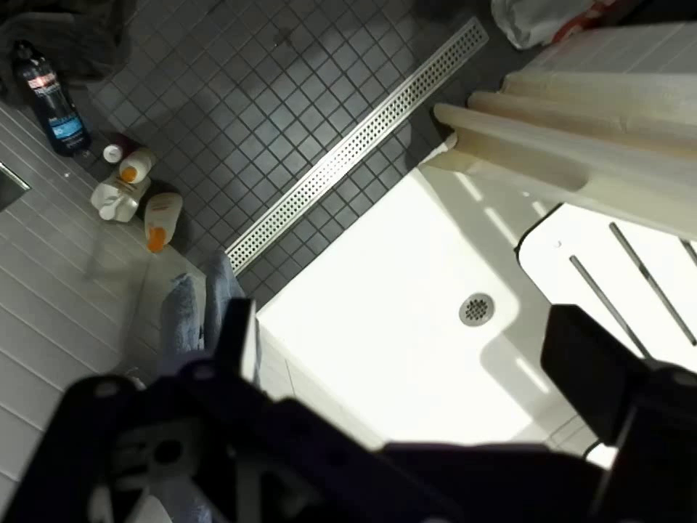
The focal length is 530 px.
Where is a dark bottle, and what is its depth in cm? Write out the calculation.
Location: (53, 105)
Edges: (30, 108), (64, 88)
Span in pixels = sqrt((64 - 30)^2 + (108 - 88)^2) = 39 px
True span ≈ 7.5 cm
Distance from the camera = focal length * true span / span in pixels = 530 * 7.5 / 39 = 101.9 cm
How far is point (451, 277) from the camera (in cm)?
141.5
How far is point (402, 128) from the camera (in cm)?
129.2
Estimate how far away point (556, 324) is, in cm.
15.4
